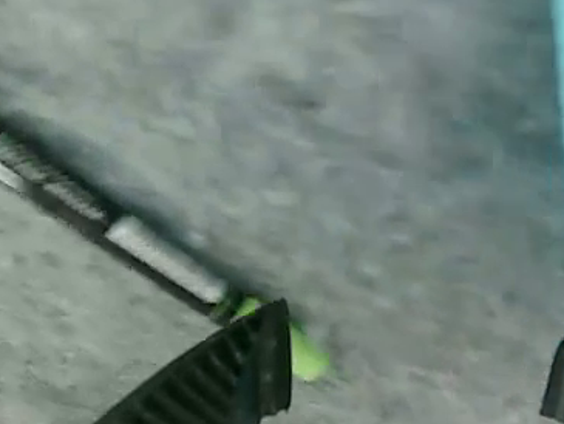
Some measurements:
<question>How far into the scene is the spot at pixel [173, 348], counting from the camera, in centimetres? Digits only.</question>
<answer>18.3</answer>
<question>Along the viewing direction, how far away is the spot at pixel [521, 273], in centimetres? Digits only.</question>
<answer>14.3</answer>
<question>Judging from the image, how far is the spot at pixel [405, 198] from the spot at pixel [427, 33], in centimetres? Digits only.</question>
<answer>3.5</answer>
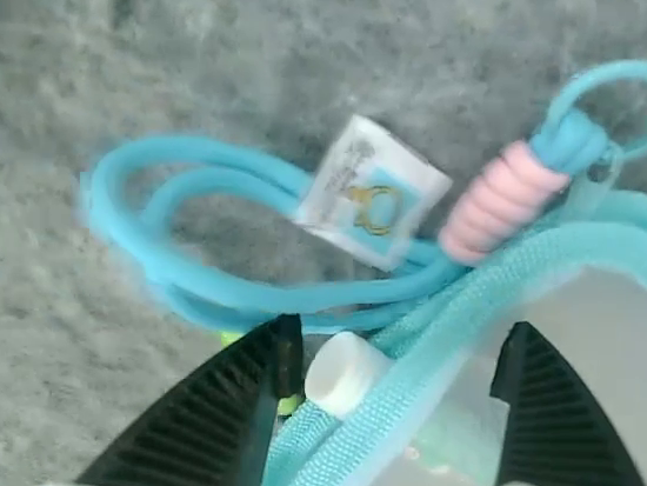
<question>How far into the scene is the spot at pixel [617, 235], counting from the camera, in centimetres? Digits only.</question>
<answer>11.8</answer>
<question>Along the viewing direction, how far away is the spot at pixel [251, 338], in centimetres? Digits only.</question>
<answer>12.1</answer>
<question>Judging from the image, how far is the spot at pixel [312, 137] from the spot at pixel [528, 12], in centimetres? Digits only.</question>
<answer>5.0</answer>
